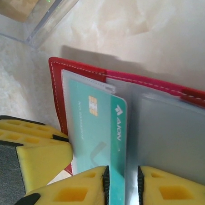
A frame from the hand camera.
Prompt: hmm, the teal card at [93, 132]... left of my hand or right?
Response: left

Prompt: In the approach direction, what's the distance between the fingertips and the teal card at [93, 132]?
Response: 25 mm

